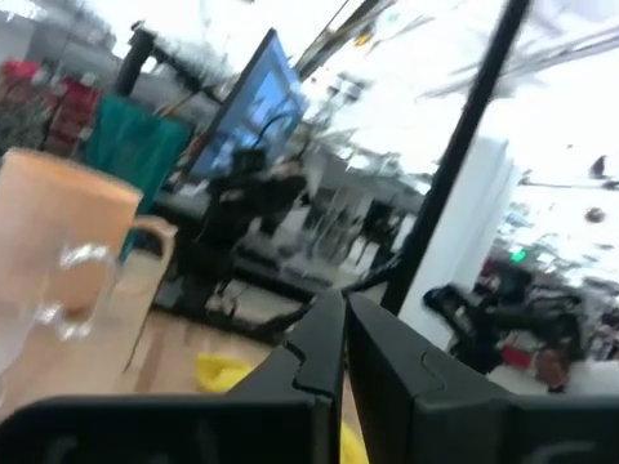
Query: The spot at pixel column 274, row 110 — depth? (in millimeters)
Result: Around 1394 millimeters
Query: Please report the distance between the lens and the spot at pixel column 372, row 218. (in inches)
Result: Around 195.9 inches
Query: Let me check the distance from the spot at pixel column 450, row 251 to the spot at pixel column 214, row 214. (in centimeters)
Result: Around 408.5 centimeters
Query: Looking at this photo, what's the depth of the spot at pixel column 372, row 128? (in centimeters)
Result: Around 510.1 centimeters
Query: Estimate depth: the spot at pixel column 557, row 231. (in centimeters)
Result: Around 484.2 centimeters
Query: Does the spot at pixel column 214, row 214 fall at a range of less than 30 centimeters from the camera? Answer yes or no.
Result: No
